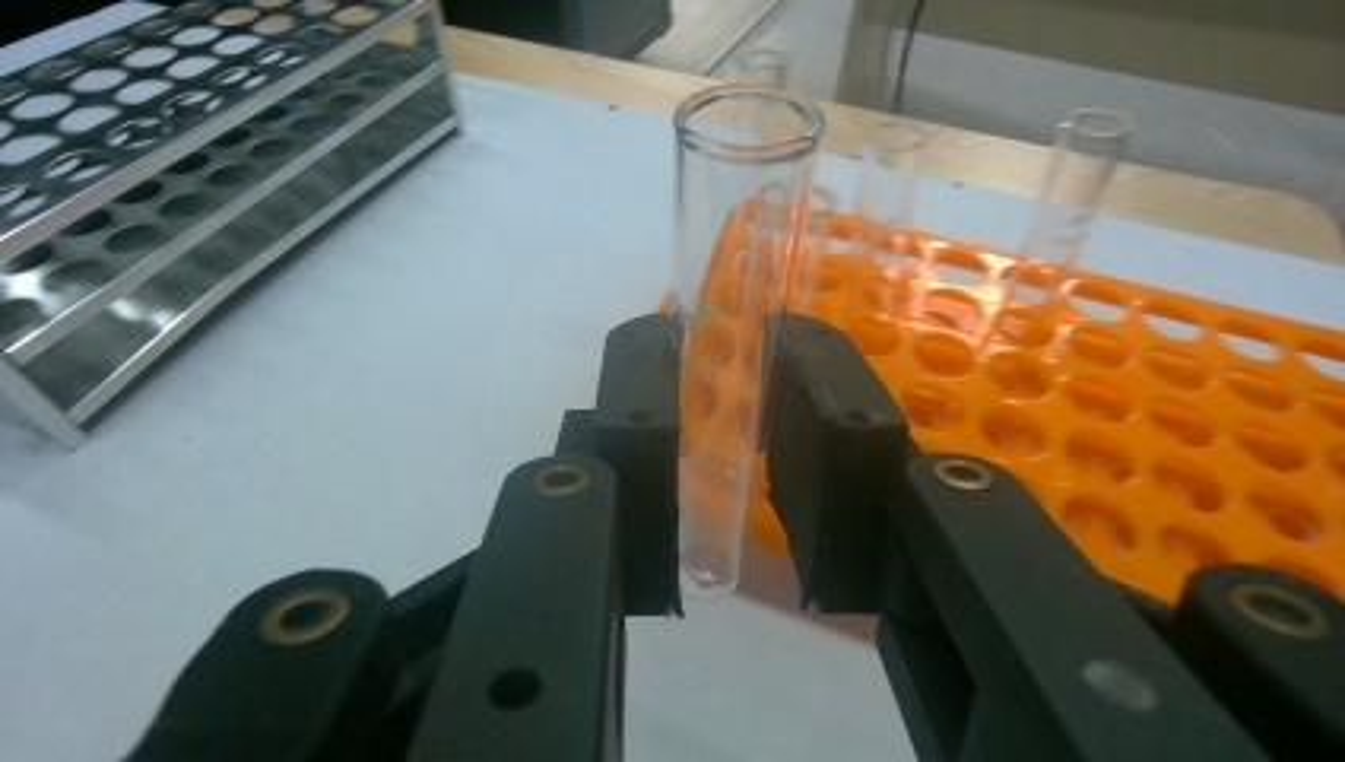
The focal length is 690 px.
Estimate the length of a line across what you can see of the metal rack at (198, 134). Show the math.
Actual size ≈ 11.5 cm
Edges: (89, 44), (271, 260)
Apparent size = √((271 − 89)² + (260 − 44)²) = 282 px
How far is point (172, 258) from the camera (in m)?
0.25
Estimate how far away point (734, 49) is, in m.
2.08
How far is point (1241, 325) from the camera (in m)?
0.22
